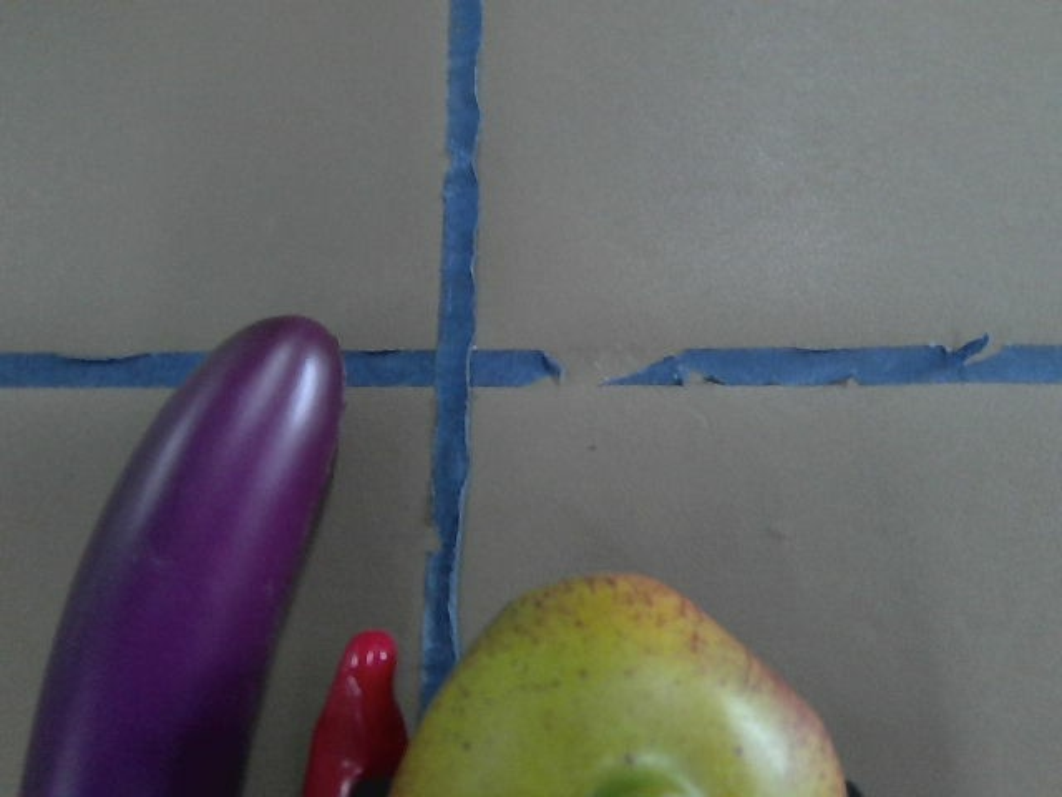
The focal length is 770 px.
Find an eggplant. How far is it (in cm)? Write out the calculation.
Location: (178, 596)
Endpoints: (92, 536), (288, 593)
Size in the image = √((288 - 92)² + (593 - 536)²) = 204 px
Actual size ≈ 4.3 cm
Distance = focal length × actual size / size in the image = 770 × 4.3 / 204 = 16.2 cm
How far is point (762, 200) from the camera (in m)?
0.210
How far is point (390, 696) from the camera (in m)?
0.155
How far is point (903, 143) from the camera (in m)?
0.212
